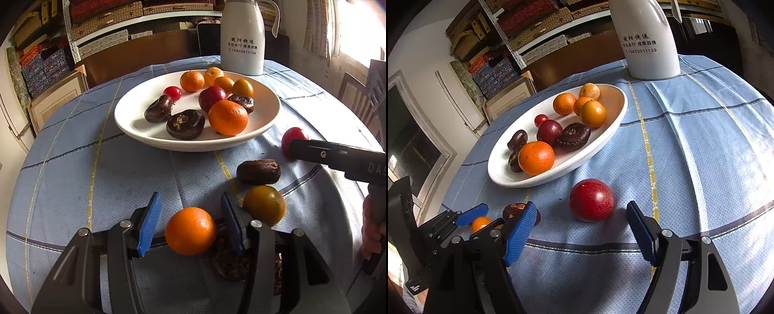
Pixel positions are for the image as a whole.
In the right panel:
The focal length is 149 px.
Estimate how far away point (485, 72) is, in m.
1.037
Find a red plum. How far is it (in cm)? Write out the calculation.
Position in the image: (592, 199)
Opposite edges: (569, 201), (614, 199)
Size in the image = sqrt((614 - 569)**2 + (201 - 199)**2) = 45 px
Actual size ~ 3.7 cm
Distance = focal length * actual size / size in the image = 149 * 3.7 / 45 = 12.3 cm
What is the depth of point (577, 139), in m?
0.178
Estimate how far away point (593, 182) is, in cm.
12.0
